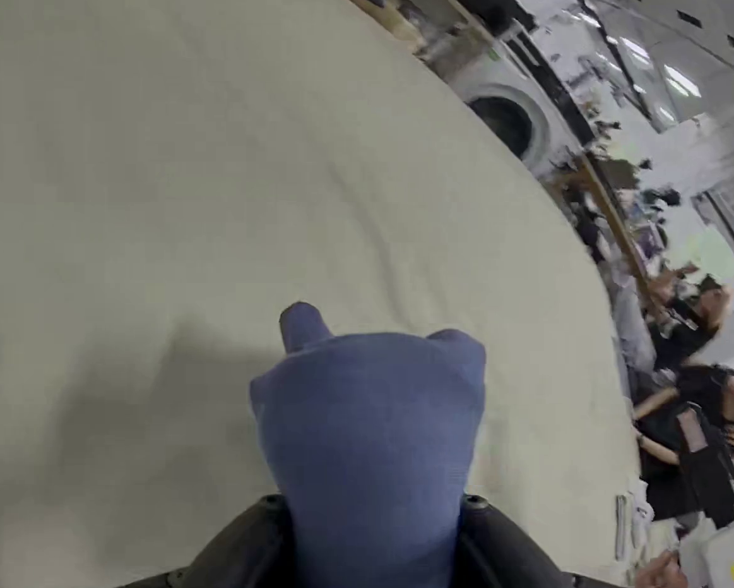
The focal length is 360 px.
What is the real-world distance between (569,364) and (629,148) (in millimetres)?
6826

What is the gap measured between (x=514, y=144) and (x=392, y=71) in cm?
92.3

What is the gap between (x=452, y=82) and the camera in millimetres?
1181

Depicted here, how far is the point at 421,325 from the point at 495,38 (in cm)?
123.8

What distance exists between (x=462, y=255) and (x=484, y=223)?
0.475 ft

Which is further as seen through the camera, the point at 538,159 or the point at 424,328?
the point at 538,159

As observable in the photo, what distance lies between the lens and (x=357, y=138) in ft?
1.335

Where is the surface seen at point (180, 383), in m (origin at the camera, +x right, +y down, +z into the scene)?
(-0.106, 0.049, 0.182)

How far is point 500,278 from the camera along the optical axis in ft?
1.734

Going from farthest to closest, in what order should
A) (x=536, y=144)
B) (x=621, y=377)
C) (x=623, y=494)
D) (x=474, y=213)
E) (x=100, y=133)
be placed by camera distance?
(x=536, y=144)
(x=621, y=377)
(x=623, y=494)
(x=474, y=213)
(x=100, y=133)

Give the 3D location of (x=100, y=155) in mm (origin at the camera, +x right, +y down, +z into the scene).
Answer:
(-179, -98, 189)

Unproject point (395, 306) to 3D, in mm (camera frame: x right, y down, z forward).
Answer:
(26, 11, 329)

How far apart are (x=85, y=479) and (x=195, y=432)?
0.226 ft

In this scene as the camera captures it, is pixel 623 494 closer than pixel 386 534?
No

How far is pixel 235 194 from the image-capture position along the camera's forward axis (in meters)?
0.256

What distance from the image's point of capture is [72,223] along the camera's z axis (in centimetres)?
16.6

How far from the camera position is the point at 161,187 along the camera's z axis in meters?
0.216

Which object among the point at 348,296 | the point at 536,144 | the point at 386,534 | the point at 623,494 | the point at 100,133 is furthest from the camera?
the point at 536,144

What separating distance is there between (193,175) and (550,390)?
1.831ft

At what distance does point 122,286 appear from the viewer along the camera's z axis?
17.8 centimetres

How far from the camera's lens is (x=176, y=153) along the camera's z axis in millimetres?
232

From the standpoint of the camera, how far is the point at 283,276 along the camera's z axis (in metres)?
0.258

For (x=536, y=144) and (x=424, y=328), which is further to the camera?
(x=536, y=144)
